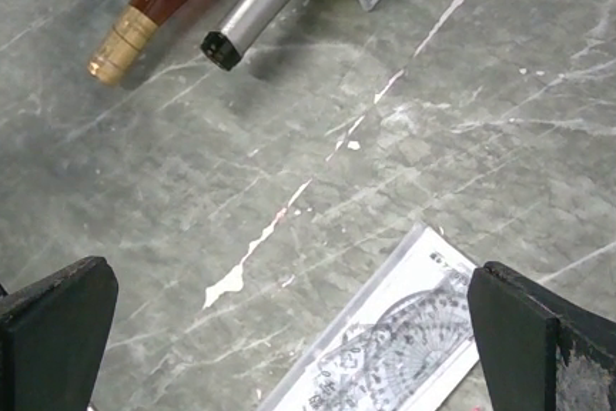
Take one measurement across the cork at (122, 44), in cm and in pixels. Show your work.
Actual size ~ 5.9 cm
Edge pixels: (99, 78), (143, 15)
Apparent size = sqrt((143 - 99)**2 + (78 - 15)**2) = 77 px
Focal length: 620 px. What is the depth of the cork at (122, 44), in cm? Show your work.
Depth = focal length * actual size / apparent size = 620 * 5.9 / 77 = 47.5 cm
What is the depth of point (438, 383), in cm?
36.2
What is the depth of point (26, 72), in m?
0.550
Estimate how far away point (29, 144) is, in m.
0.522
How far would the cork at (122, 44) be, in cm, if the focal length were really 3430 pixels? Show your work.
Depth = focal length * actual size / apparent size = 3430 * 5.9 / 77 = 262.8 cm
